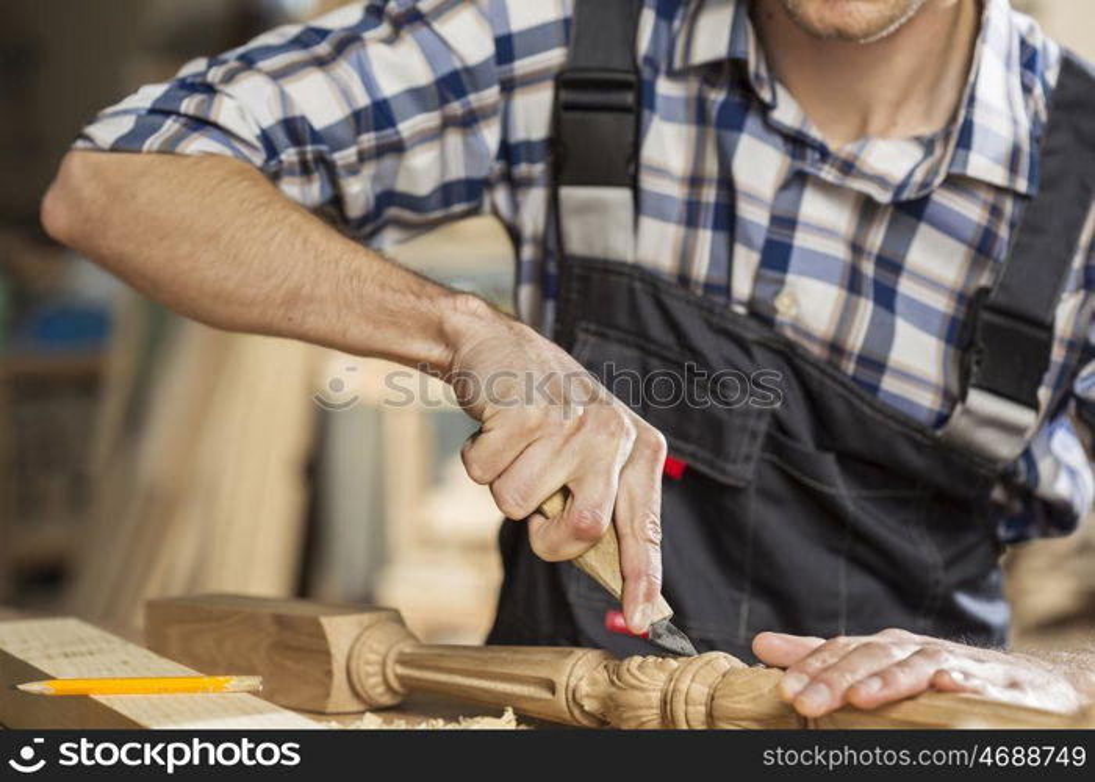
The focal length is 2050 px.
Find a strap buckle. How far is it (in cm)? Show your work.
Position in the image: (1006, 354)
Opposite edges: (978, 291), (1034, 410)
Span in the image = sqrt((1034 - 978)^2 + (410 - 291)^2) = 132 px
True span ≈ 9.9 cm
Distance from the camera = focal length * true span / span in the image = 2050 * 9.9 / 132 = 153.8 cm
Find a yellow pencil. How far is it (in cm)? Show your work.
Position in the image: (147, 685)
Opposite edges: (16, 688), (260, 682)
Span in the image = sqrt((260 - 16)^2 + (688 - 682)^2) = 244 px
True span ≈ 15.1 cm
Distance from the camera = focal length * true span / span in the image = 2050 * 15.1 / 244 = 126.9 cm
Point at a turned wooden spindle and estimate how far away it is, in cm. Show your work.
Position in the image: (506, 674)
Opposite edges: (146, 627), (1084, 721)
Span in the image = sqrt((1084 - 146)^2 + (721 - 627)^2) = 943 px
True span ≈ 63.5 cm
Distance from the camera = focal length * true span / span in the image = 2050 * 63.5 / 943 = 138.0 cm
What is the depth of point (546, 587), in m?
1.576
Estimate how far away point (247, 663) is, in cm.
144.5
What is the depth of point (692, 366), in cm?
154.7
